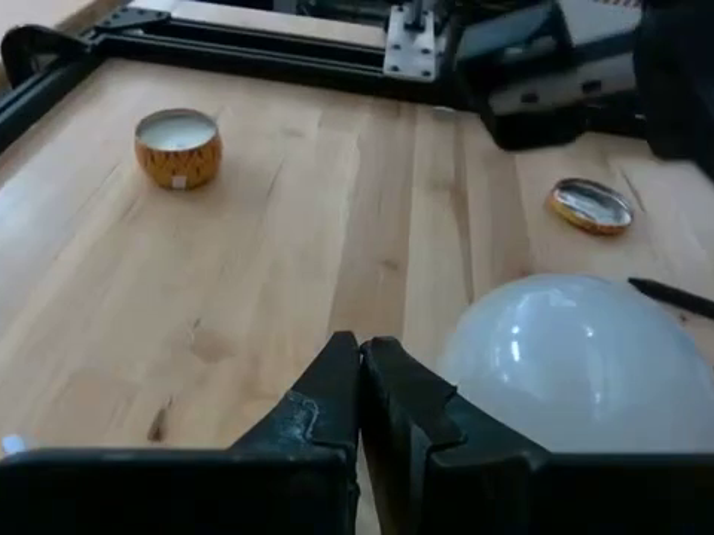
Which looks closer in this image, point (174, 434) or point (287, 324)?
point (174, 434)

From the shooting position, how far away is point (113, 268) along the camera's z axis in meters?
0.28

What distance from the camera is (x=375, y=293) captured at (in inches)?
11.83

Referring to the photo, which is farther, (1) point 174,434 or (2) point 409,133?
(2) point 409,133

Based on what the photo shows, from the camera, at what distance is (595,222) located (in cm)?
36.7

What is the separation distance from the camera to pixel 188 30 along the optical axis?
0.50 m

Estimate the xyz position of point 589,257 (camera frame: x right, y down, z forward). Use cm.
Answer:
(16.3, -0.7, 35.1)

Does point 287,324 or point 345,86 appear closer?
point 287,324

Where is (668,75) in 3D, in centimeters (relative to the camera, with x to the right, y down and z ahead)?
(8.6, -5.3, 14.0)

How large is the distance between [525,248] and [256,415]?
22.0 centimetres

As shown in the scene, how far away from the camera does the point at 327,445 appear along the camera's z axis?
5.9 centimetres

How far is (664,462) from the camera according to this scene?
3.7cm

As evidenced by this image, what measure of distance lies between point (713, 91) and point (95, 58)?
496mm

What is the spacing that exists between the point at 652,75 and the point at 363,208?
22.8cm

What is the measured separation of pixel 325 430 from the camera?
0.205 feet

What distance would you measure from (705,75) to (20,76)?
1.712 feet

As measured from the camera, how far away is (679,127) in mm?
154
